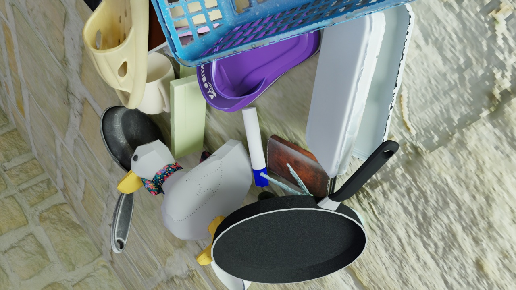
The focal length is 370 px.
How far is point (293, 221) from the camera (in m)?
0.486
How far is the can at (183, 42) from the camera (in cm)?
64.9
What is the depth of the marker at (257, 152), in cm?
61.9
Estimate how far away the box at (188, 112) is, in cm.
70.9
